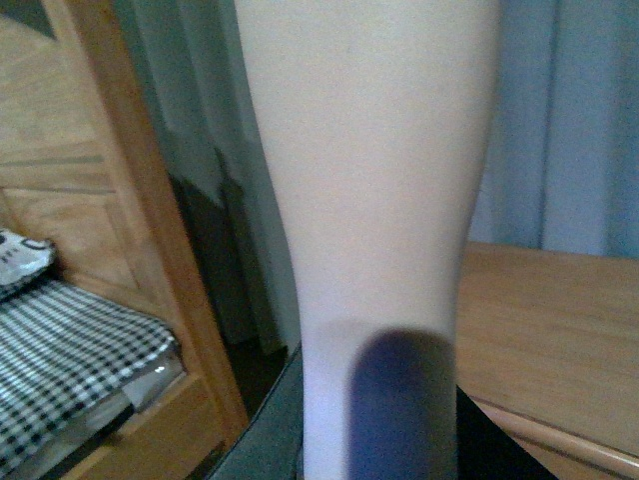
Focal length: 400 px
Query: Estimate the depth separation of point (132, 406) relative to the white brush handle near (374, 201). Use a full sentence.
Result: Point (132, 406) is more remote from the camera than the white brush handle near (374, 201) by 460 millimeters.
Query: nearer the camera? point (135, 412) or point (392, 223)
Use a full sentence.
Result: Looking at point (135, 412) and point (392, 223), the camera sits closer to point (392, 223).
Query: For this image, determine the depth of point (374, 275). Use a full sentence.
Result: The depth at point (374, 275) is 65 millimeters.
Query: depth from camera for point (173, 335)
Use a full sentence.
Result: The distance from the camera to point (173, 335) comes out to 582 millimeters.
